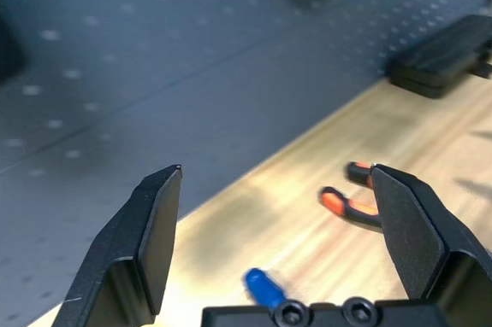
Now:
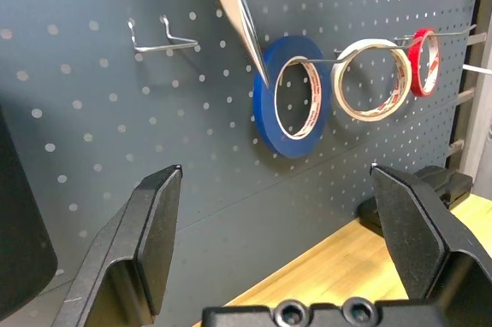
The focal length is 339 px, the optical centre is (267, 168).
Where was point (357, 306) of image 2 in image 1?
on the gripper
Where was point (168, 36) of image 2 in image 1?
out of view
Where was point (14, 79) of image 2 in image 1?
out of view
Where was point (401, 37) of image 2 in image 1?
out of view
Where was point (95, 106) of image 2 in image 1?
out of view
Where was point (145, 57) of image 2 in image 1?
out of view
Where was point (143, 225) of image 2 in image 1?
on the gripper
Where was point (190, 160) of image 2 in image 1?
out of view
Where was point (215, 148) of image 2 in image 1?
out of view
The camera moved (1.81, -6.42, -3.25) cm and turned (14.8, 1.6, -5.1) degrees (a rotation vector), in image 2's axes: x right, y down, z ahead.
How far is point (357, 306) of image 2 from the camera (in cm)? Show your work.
Match in image 1: it moves with the camera, so can't triangulate
Estimated depth ≈ 6.3 cm
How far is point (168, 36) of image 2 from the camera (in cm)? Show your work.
Match in image 1: out of view, so can't triangulate
Estimated depth ≈ 24.6 cm
